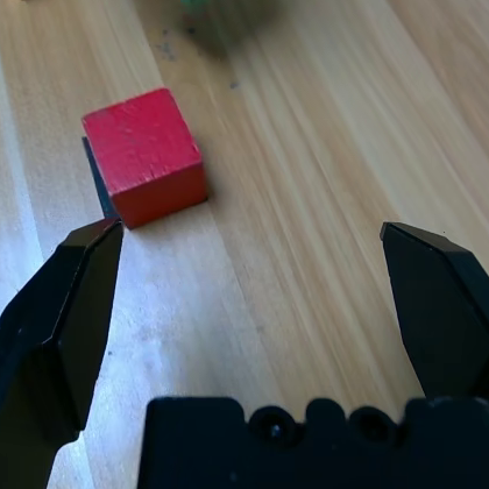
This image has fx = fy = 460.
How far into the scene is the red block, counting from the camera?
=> 18.2 centimetres
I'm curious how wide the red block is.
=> 3.8 centimetres
